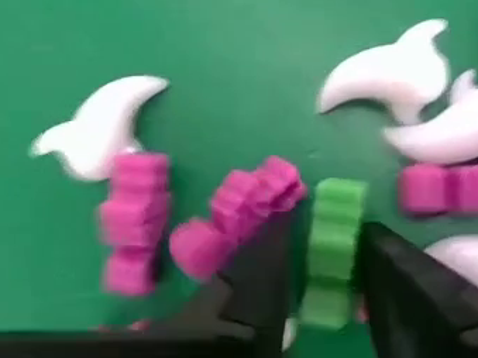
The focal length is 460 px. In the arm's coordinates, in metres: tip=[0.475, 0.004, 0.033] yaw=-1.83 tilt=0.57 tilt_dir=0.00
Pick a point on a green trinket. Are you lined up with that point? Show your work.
Green trinket: pixel (332, 245)
Spot straight below the gripper: (328, 239)
Error right in the image ≈ 0.002 m
Error up in the image ≈ -0.001 m
Image right, in the arm's axes = (cos(yaw), sin(yaw)) = (cos(-1.83), sin(-1.83)) = (-0.256, -0.967)
Image up, in the arm's axes = (-sin(yaw), cos(yaw)) = (0.967, -0.256)
Move = error right × image right + error up × image up = 0.002 × (-0.256, -0.967) + (-0.001) × (0.967, -0.256) = (-0.001, -0.002) m
New position = tip + move = (0.475, 0.004) + (-0.001, -0.002) = (0.474, 0.002) m
Length of the move = √((-0.001)² + (-0.002)²) = 0.002 m
Lined up (within 0.02 m)? 0.002 < 0.02, so yes
